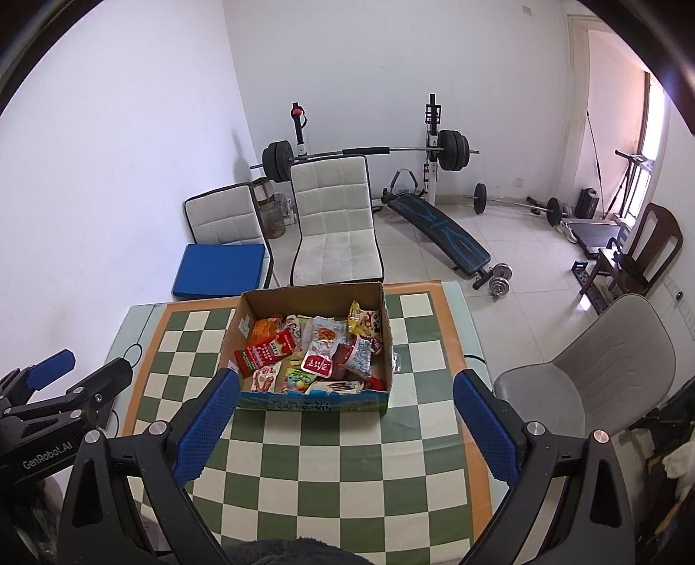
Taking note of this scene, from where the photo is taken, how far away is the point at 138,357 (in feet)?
2.027

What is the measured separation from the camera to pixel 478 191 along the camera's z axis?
198.5 cm

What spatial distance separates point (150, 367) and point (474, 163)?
2.488 meters

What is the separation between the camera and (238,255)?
3.863 feet

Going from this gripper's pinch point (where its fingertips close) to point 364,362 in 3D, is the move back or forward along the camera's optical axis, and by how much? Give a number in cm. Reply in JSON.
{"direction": "forward", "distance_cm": 36.6}

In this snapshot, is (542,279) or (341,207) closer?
(341,207)

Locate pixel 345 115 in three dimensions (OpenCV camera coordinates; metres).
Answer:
(-0.025, -1.329, 1.686)

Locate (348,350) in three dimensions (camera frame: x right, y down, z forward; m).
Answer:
(-0.001, 0.116, 0.543)

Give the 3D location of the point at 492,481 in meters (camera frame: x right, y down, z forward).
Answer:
(0.264, 0.344, 0.351)

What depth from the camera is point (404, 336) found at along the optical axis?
595 millimetres

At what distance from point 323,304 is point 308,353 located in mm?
120

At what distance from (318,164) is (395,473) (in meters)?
1.231

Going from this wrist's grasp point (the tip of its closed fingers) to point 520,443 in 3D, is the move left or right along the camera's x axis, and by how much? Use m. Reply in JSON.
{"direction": "right", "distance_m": 0.054}

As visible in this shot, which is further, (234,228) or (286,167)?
(286,167)

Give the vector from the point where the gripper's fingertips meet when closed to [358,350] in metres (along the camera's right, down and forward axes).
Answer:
(0.017, 0.068, 0.363)

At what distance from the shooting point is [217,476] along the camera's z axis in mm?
401

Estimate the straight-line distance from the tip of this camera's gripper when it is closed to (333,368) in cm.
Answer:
41.7

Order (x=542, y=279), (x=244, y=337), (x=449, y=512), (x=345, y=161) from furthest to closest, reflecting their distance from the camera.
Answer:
1. (x=542, y=279)
2. (x=345, y=161)
3. (x=244, y=337)
4. (x=449, y=512)

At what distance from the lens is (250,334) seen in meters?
0.610

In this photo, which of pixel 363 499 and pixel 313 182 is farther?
pixel 313 182

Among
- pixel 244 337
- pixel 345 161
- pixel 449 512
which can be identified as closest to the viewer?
pixel 449 512

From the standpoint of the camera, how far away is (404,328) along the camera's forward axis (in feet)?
2.006

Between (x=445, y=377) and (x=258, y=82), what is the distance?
2.177 meters

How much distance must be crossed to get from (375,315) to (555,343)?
4.333 feet

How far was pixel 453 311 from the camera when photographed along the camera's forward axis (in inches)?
24.61

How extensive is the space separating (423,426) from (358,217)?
1.104m

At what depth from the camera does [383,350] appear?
0.548 meters
